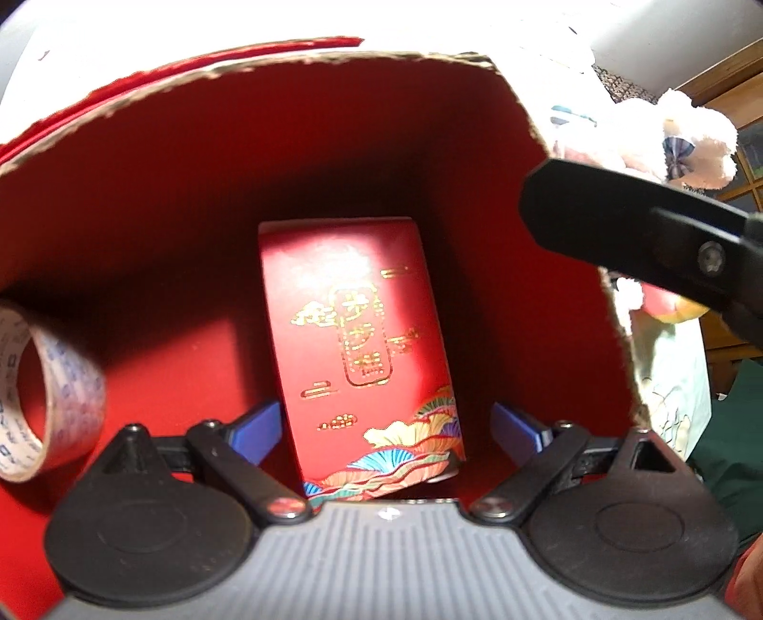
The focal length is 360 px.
* **the red cardboard box at x=364, y=375 observed depth:** 5.6 inches
* **width across the red cardboard box at x=364, y=375:** 2.8 inches
